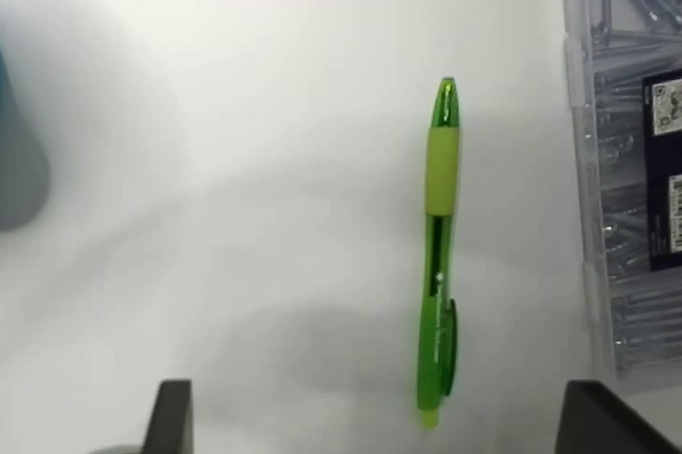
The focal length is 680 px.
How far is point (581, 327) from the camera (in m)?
0.266
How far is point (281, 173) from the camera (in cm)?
25.3
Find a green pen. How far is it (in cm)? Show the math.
Location: (438, 243)
Edges: (434, 425), (448, 77)
Apparent size = sqrt((448 - 434)**2 + (425 - 77)**2) = 348 px
Physical size ~ 13.5 cm
Depth = focal length * physical size / apparent size = 680 * 13.5 / 348 = 26.4 cm
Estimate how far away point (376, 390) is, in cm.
28.0
